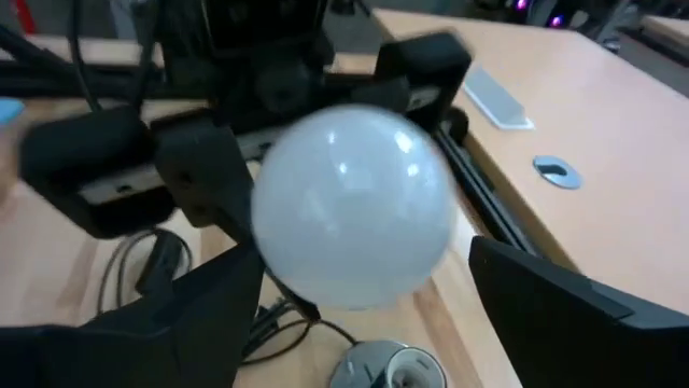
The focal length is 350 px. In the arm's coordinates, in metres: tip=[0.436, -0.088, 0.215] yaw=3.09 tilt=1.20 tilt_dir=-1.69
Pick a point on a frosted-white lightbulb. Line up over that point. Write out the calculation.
Frosted-white lightbulb: pixel (352, 205)
Spot straight below the gripper: (376, 252)
Offset right in the picture ~ -0.012 m
Offset up in the picture ~ -0.002 m
Picture right, in the arm's axes = (cos(yaw), sin(yaw)) = (cos(3.09), sin(3.09)) = (-0.999, 0.052)
Picture up, in the arm's axes = (-sin(yaw), cos(yaw)) = (-0.052, -0.999)
Move = offset right * picture right + offset up * picture up = -0.012 * (-0.999, 0.052) + (-0.002) * (-0.052, -0.999) = (0.012, 0.001) m
Target = tip + move = (0.436, -0.088) + (0.012, 0.001) = (0.448, -0.087) m
Length of the move = sqrt(0.012**2 + 0.001**2) = 0.012 m
Already lined up (within 0.02 m)? 0.012 < 0.02, so yes
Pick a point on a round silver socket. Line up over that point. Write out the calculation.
Round silver socket: pixel (389, 370)
Spot straight below the gripper: (376, 252)
Offset right in the picture ~ 0.042 m
Offset up in the picture ~ 0.018 m (measured parallel to the ground, though from here the point appears below the landing spot)
Picture right, in the arm's axes = (cos(yaw), sin(yaw)) = (cos(3.09), sin(3.09)) = (-0.999, 0.052)
Picture up, in the arm's axes = (-sin(yaw), cos(yaw)) = (-0.052, -0.999)
Move = offset right * picture right + offset up * picture up = 0.042 * (-0.999, 0.052) + 0.018 * (-0.052, -0.999) = (-0.043, -0.016) m
Target = tip + move = (0.436, -0.088) + (-0.043, -0.016) = (0.393, -0.104) m
Length of the move = sqrt((-0.043)**2 + (-0.016)**2) = 0.046 m
Already lined up (within 0.02 m)? 0.046 >= 0.02, so no
